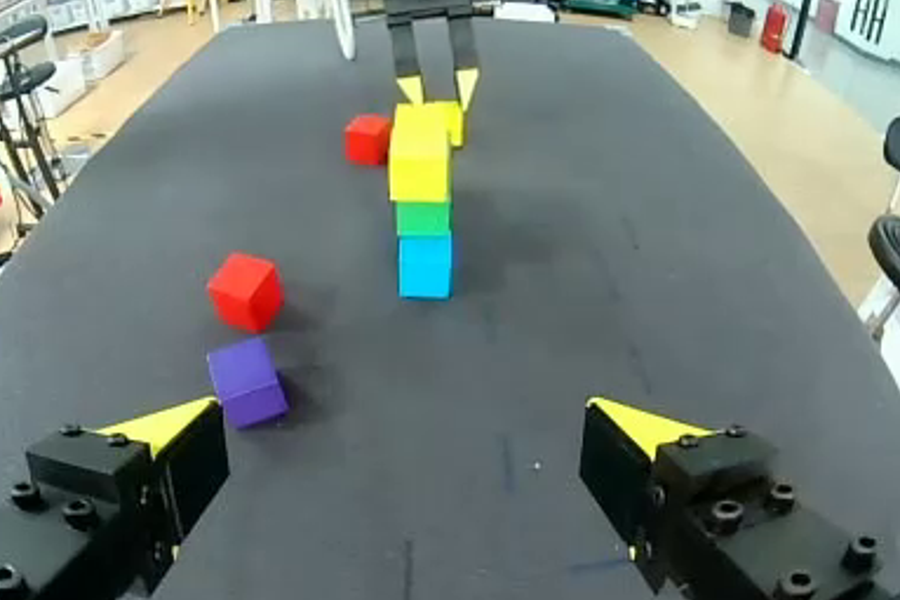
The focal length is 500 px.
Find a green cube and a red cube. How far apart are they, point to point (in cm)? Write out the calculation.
Green cube: at (419, 220), depth ≈ 27.9 cm
Red cube: at (247, 285), depth ≈ 26.0 cm
Offset across the image ≈ 10.1 cm
Depth offset = 27.9 - 26.0 = 1.9 cm
Total distance = √(offset across the image² + depth offset²) = √(10.1² + 1.9²) = 10.3 cm
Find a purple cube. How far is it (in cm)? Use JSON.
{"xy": [243, 368], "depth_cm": 21.7}
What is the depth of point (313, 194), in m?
0.377
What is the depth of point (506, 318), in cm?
28.3
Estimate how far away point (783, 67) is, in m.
3.110
